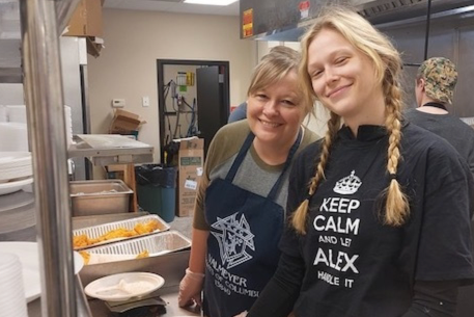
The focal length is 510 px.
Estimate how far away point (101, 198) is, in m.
2.896
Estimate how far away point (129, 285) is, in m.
1.645
